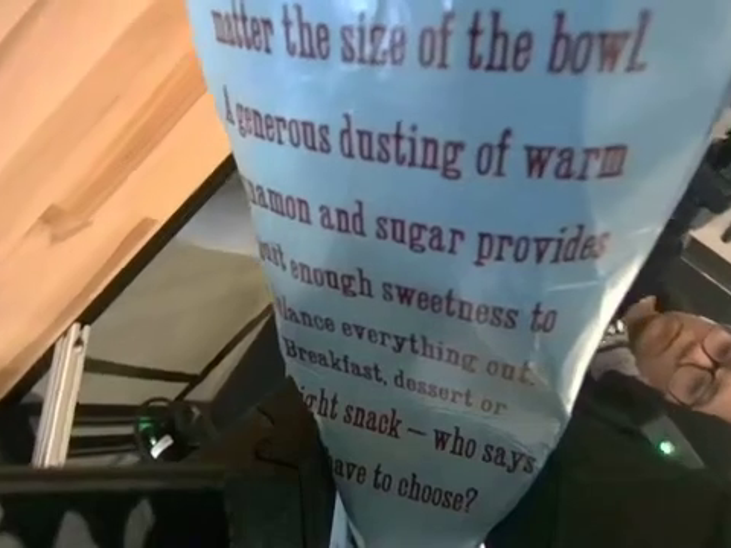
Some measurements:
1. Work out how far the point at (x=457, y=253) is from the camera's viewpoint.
Approximately 6.2 cm.
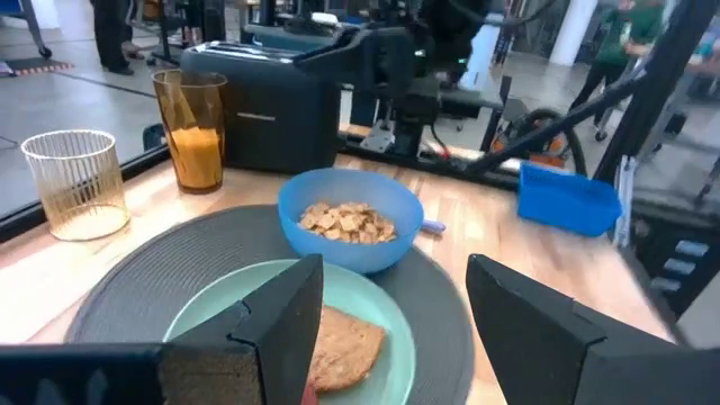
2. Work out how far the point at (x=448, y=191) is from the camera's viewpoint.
Approximately 64.5 cm.
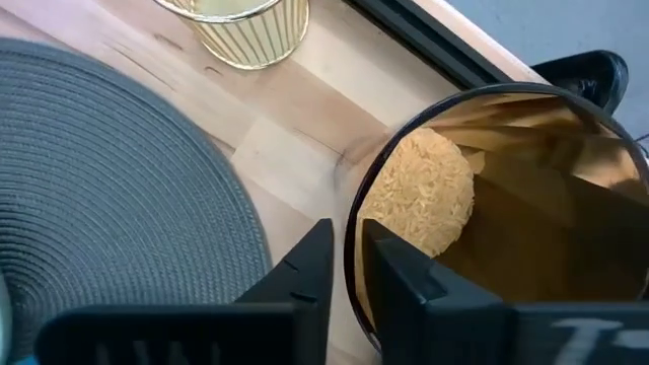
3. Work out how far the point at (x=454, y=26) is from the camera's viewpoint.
Approximately 22.8 cm.
